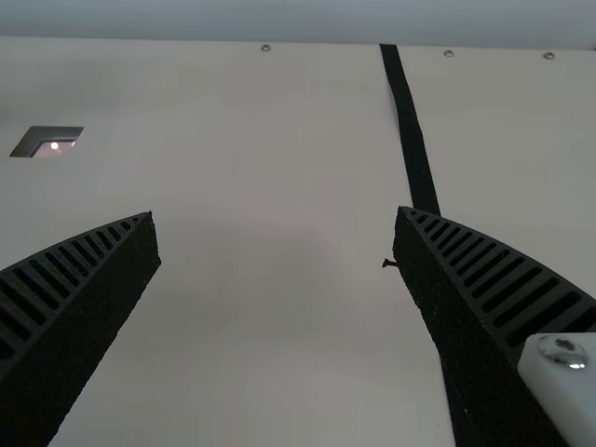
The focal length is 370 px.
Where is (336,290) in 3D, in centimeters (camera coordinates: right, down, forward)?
(3.1, 5.4, 29.7)

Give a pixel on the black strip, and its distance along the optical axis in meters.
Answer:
(411, 130), 0.411 meters

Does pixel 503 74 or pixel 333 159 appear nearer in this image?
pixel 333 159

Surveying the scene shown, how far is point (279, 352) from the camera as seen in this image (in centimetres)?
26.7

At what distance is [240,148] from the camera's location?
39.4 cm

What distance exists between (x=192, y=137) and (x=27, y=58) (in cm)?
30.2

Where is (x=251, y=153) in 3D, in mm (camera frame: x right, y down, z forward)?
(-50, -74, 390)

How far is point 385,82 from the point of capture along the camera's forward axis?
46.7 cm

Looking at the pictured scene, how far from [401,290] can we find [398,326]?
3.1cm

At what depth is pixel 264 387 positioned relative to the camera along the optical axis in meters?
0.25

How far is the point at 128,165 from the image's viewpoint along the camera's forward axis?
378 mm

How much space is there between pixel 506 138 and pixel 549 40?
0.27 meters

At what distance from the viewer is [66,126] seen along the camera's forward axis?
0.41 meters

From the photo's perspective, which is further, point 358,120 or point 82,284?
point 358,120

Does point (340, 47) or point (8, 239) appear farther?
point (340, 47)

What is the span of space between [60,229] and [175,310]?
14.3 cm

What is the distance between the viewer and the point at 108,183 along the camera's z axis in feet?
1.19

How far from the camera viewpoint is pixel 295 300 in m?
0.29
